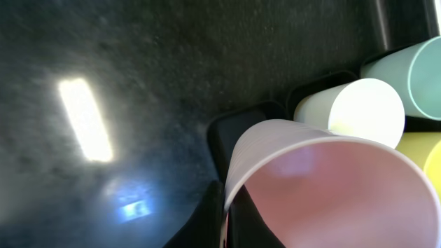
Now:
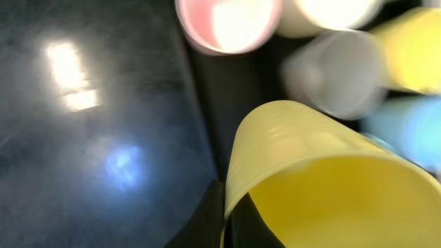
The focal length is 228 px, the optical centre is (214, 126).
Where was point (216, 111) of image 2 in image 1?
hidden
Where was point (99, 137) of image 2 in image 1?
out of view
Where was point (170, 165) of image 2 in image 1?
out of view
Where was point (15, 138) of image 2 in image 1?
out of view
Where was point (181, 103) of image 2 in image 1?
hidden
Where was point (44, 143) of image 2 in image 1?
out of view
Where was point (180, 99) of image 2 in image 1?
hidden
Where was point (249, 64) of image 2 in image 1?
hidden
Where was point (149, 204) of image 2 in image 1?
out of view
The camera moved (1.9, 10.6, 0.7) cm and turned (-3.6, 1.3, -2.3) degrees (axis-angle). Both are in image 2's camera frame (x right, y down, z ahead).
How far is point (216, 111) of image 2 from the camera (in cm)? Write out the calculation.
Match in image 1: hidden, so can't triangulate
Depth by eye ≈ 25.8 cm
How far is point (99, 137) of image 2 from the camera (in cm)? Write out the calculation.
Match in image 1: out of view, so can't triangulate
Depth by eye ≈ 24.4 cm
